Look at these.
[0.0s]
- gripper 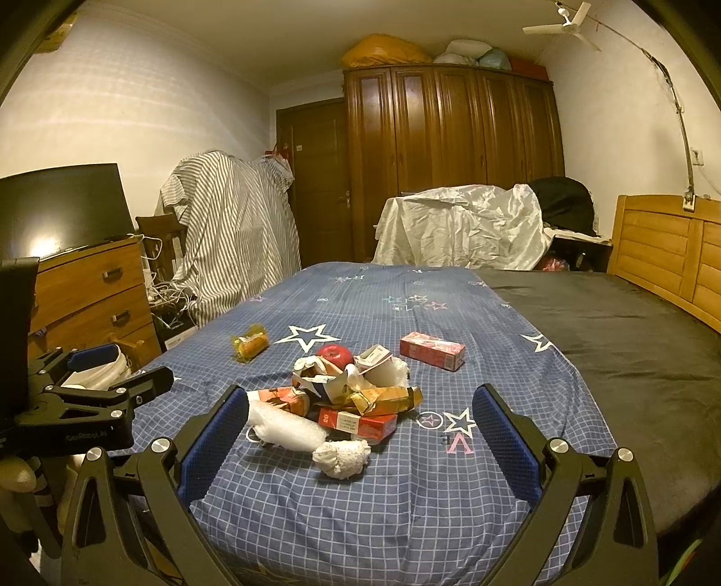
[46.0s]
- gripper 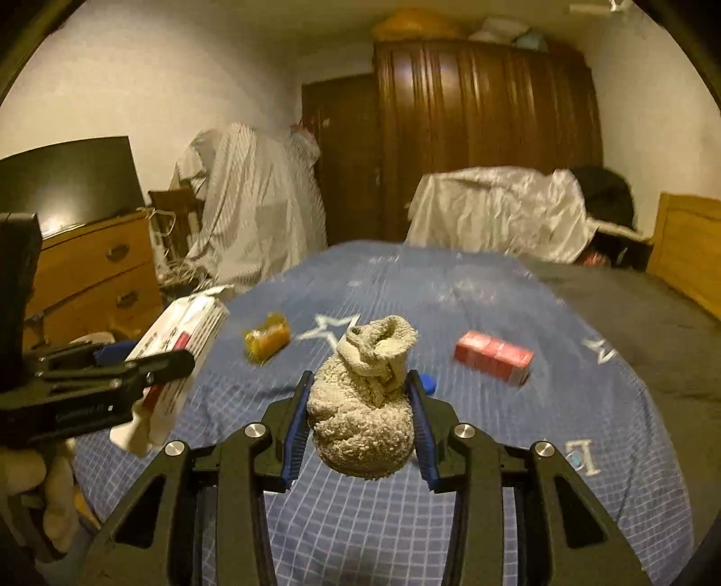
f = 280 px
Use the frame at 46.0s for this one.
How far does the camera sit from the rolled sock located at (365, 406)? 9.4cm from the camera.
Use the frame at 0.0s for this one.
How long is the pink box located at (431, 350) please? 13.2cm end to end.
